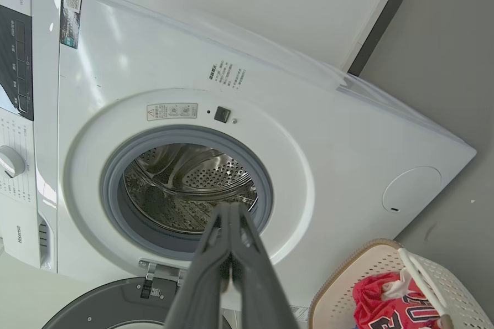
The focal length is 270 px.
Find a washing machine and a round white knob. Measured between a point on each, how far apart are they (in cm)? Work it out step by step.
Washing machine: pixel (163, 116), depth ≈ 44.1 cm
Round white knob: pixel (5, 155), depth ≈ 45.4 cm
Gap in the image plane ≈ 27.8 cm
Depth gap = 45.4 − 44.1 = 1.3 cm
Total distance = √(gap in the image plane² + depth gap²) = √(27.8² + 1.3²) = 27.8 cm
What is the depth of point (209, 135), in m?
0.461
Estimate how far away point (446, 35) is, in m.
0.628
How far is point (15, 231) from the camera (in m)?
0.572
